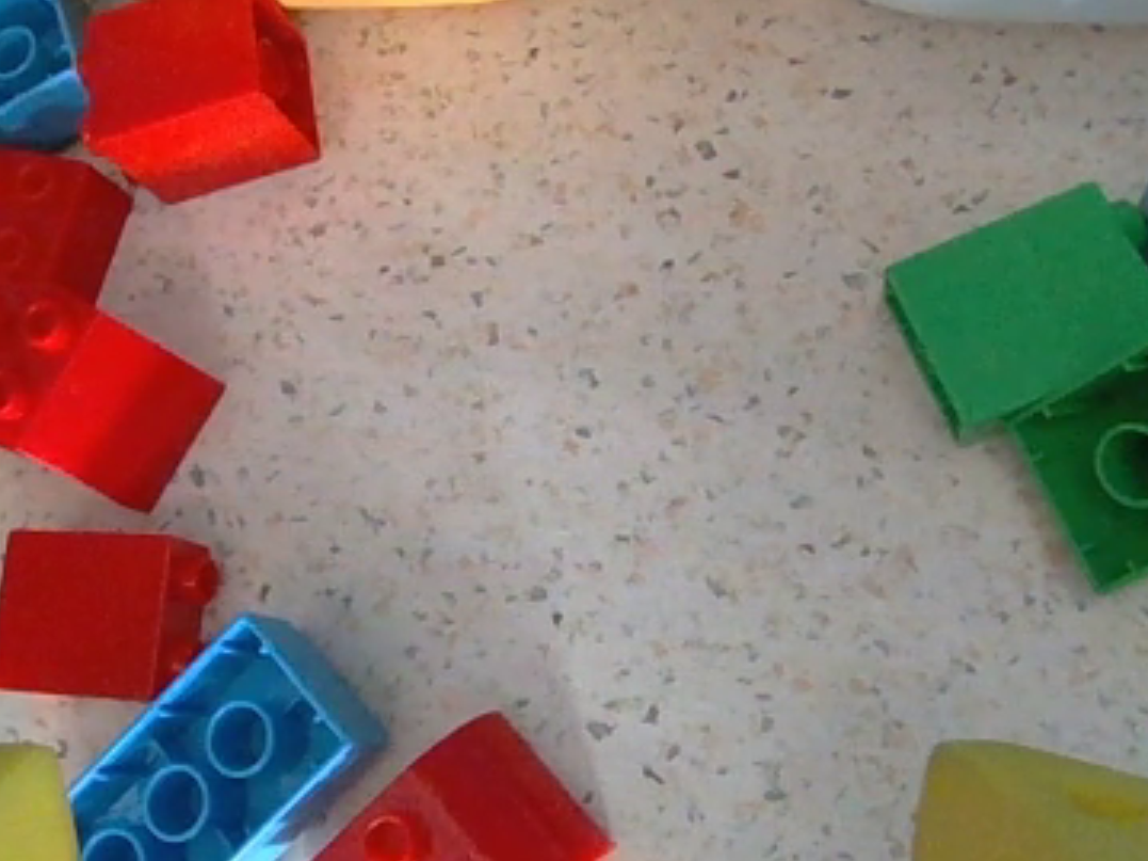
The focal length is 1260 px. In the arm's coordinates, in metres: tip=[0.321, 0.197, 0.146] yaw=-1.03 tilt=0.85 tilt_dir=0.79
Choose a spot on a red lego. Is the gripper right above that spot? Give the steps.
Red lego: pixel (471, 843)
Going straight down, the gripper lands at: (704, 805)
Gap right in the image ≈ -0.036 m
Gap up in the image ≈ -0.005 m
Image right, in the arm's axes = (cos(yaw), sin(yaw)) = (cos(-1.03), sin(-1.03)) = (0.515, -0.857)
Image up, in the arm's axes = (-sin(yaw), cos(yaw)) = (0.857, 0.515)
Move = gap right · image right + gap up · image up = -0.036 · (0.515, -0.857) + (-0.005) · (0.857, 0.515) = (-0.023, 0.028) m
Goal = tip + move = (0.321, 0.197) + (-0.023, 0.028) = (0.298, 0.225) m
Length of the move = √((-0.023)² + 0.028²) = 0.036 m
Lined up (within 0.02 m)? 0.036 ≥ 0.02, so no
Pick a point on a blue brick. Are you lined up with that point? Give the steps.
Blue brick: pixel (244, 753)
Going straight down, the gripper lands at: (704, 805)
Gap right in the image ≈ -0.080 m
Gap up in the image ≈ 0.009 m
Image right, in the arm's axes = (cos(yaw), sin(yaw)) = (cos(-1.03), sin(-1.03)) = (0.515, -0.857)
Image up, in the arm's axes = (-sin(yaw), cos(yaw)) = (0.857, 0.515)
Move = gap right · image right + gap up · image up = -0.080 · (0.515, -0.857) + 0.009 · (0.857, 0.515) = (-0.033, 0.073) m
Goal = tip + move = (0.321, 0.197) + (-0.033, 0.073) = (0.288, 0.270) m
Length of the move = √((-0.033)² + 0.073²) = 0.080 m
Lined up (within 0.02 m)? 0.080 ≥ 0.02, so no
